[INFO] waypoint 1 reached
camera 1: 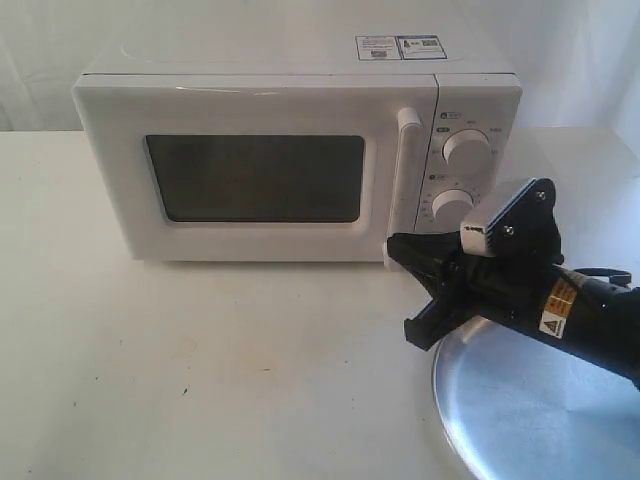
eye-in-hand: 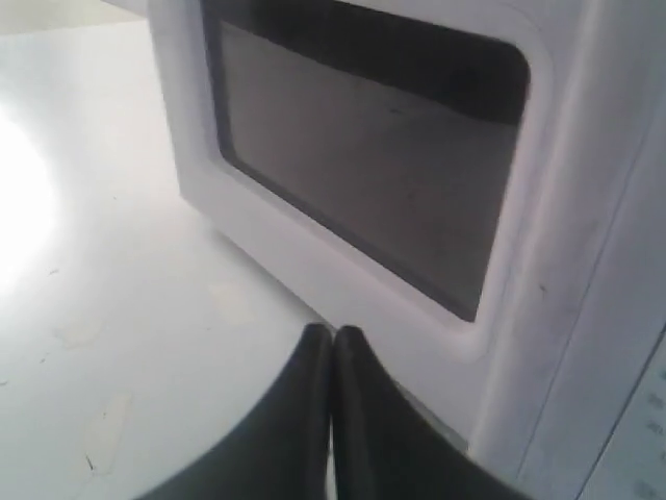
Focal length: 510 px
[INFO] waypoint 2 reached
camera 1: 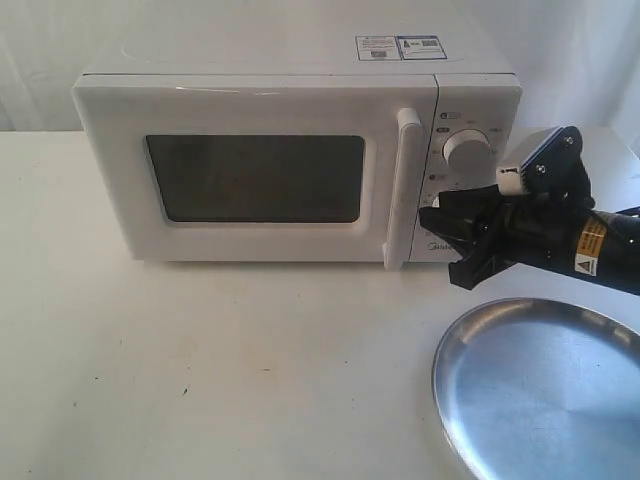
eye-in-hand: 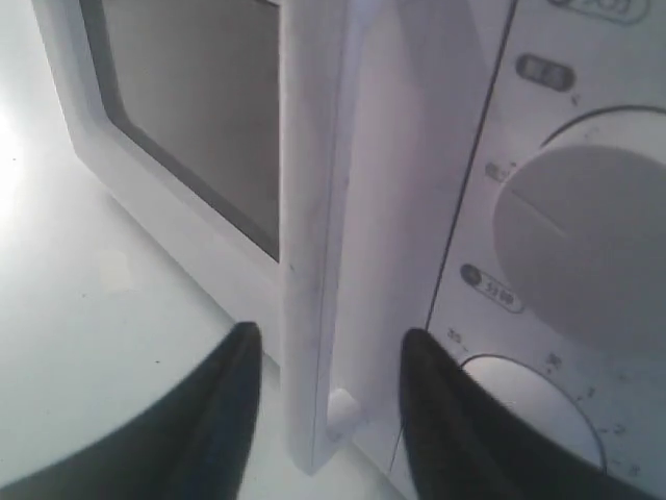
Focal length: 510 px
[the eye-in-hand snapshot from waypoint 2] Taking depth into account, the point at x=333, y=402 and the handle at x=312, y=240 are 10 centimeters apart.
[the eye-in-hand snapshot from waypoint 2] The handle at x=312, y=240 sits 14 centimeters from the camera.
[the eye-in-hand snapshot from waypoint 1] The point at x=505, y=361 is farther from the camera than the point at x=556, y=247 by 3 centimeters.
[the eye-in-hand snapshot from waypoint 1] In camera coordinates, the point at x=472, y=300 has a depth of 23 centimeters.
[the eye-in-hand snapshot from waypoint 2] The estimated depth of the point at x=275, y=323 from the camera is 26 centimeters.
